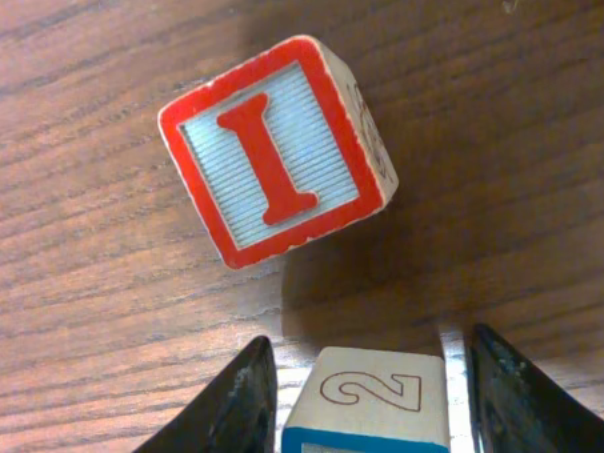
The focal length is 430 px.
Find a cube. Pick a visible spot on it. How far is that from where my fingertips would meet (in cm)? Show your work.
Where the fingertips would meet: pixel (360, 369), depth ≈ 9.5 cm
Cube: pixel (272, 139), depth ≈ 6.7 cm
Ahead = object depth - fingertip depth = 6.7 - 9.5 = -2.8 cm
Right of the fingertips ≈ -1.4 cm
Down from the fingertips ≈ -4.6 cm
Straight-line distance = sqrt(ahead^2 + right^2 + down^2) = sqrt((-2.8)^2 + (-1.4)^2 + (-4.6)^2) = 5.6 cm
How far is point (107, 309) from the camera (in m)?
0.113
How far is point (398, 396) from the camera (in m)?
0.082
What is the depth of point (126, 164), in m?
0.105
